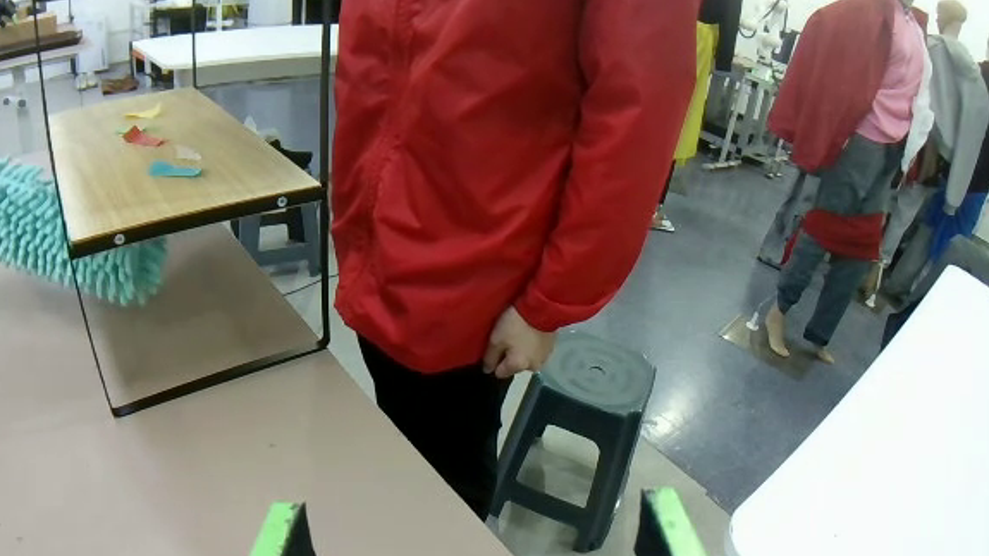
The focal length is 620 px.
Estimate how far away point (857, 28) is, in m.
1.589
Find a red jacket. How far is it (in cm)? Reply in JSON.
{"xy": [515, 80], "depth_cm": 50.5}
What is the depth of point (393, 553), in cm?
39.9
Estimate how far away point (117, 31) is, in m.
4.466
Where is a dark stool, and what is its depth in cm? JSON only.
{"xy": [592, 393], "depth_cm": 126.5}
